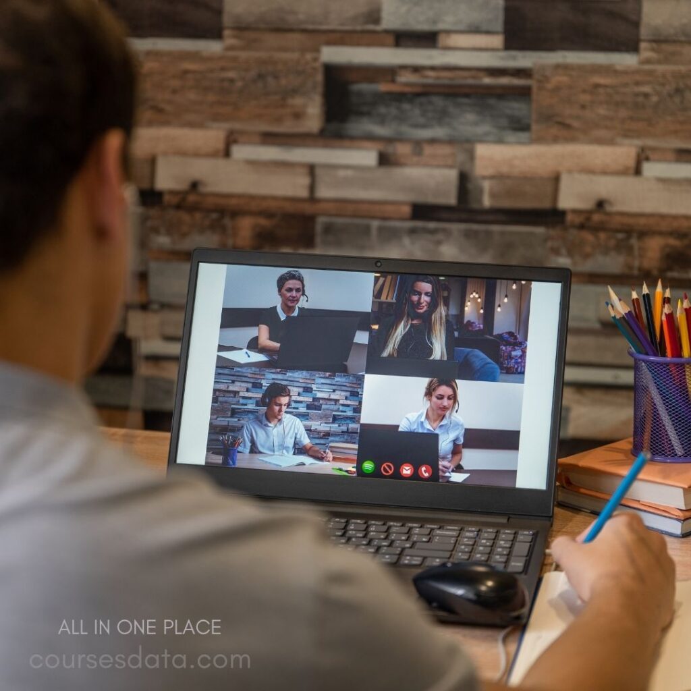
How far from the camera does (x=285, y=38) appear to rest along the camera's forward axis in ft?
6.01

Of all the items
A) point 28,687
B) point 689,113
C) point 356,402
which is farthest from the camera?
point 689,113

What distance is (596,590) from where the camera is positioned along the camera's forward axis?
2.39ft

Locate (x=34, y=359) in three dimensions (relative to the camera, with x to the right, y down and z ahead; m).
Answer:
(-0.16, 0.01, 0.43)

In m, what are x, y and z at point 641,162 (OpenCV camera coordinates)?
(0.62, -0.38, 1.73)

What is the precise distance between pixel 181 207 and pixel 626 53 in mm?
1027

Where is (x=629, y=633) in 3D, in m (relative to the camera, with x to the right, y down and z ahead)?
(0.23, 0.23, 0.66)

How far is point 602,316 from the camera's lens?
69.5 inches

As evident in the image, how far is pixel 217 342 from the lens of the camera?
1.06 meters

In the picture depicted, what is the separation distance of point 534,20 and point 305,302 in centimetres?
101

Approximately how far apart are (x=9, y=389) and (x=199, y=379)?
2.13 ft

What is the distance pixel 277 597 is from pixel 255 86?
162 centimetres

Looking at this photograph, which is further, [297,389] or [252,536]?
[297,389]

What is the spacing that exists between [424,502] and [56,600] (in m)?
0.67

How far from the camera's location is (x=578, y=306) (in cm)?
178

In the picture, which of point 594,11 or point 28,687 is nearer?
point 28,687

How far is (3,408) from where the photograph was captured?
16.1 inches

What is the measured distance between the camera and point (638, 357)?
3.56ft

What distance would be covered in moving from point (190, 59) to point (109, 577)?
1.69 m

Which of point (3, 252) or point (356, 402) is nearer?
point (3, 252)

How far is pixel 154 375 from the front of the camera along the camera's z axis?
76.1 inches

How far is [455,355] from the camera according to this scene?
102 centimetres

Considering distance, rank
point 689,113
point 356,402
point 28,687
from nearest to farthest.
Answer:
point 28,687, point 356,402, point 689,113
